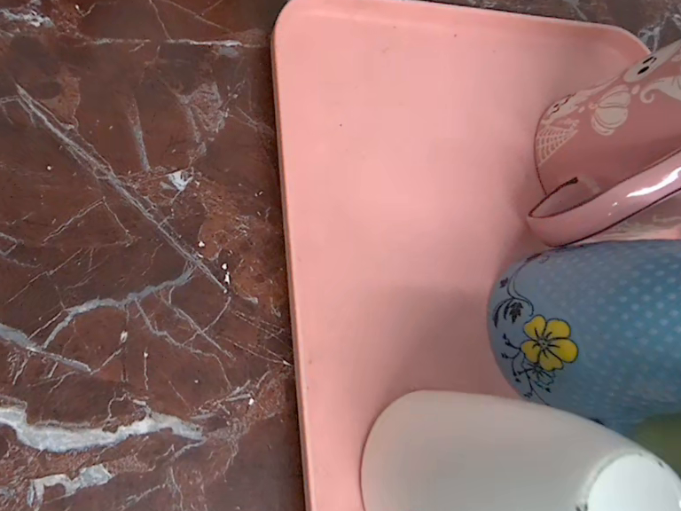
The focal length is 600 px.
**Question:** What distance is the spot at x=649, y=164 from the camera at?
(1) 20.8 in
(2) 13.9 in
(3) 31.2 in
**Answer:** 2

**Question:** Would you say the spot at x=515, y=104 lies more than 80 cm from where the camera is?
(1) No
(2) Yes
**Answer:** 1

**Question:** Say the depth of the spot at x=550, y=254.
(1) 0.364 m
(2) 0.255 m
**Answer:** 1

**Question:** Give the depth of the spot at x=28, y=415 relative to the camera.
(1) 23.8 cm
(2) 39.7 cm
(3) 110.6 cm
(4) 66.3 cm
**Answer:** 1

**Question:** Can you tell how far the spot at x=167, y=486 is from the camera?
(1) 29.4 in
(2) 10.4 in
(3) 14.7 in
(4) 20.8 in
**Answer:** 2

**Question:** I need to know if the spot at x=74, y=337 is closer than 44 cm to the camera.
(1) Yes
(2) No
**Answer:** 1

